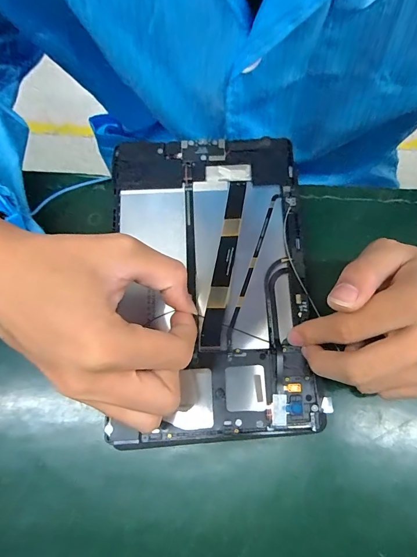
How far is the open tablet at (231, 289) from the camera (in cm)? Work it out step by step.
Endpoints: (218, 140), (218, 442)
Physical span ≈ 23.2 cm
Apparent span = 442 − 140 = 302 px
Focal length ≈ 340 px
Depth = focal length × physical span ÷ apparent span = 340 × 23.2 ÷ 302 = 26.1 cm
